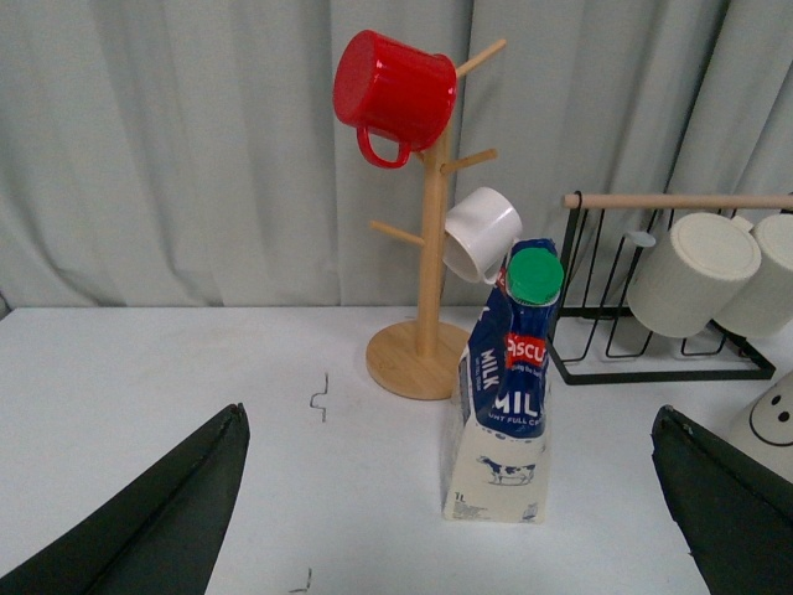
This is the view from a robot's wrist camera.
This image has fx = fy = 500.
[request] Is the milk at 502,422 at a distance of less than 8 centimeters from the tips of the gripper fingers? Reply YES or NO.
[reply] NO
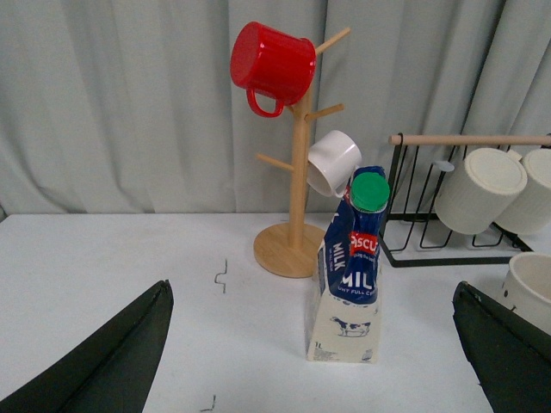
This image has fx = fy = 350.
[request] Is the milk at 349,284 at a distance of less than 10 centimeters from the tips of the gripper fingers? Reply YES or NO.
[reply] NO
